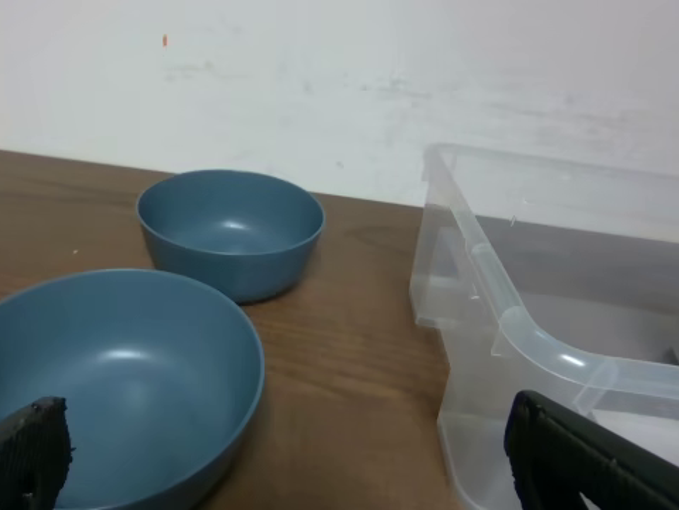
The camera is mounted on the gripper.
end effector to the container at pixel (569,248) axial ... 31.0cm
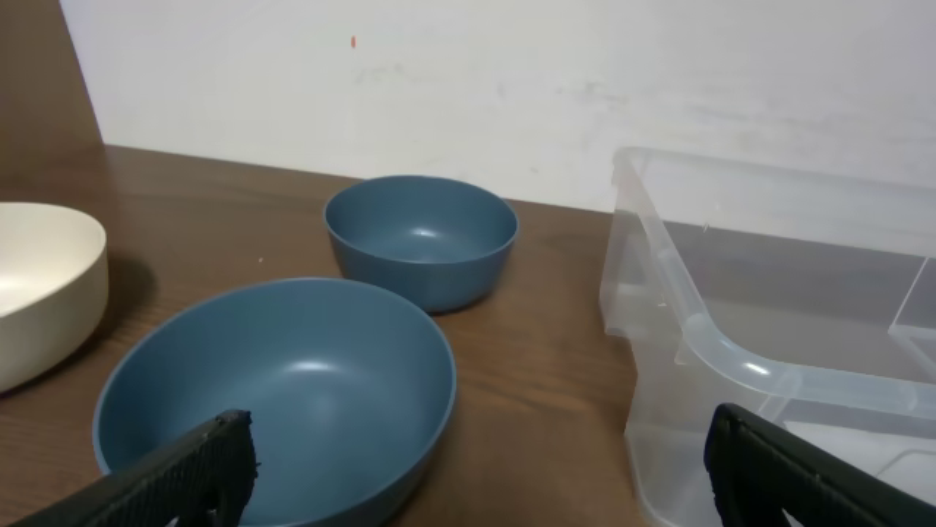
end effector to the container at pixel (768,283) axial ... 31.5cm
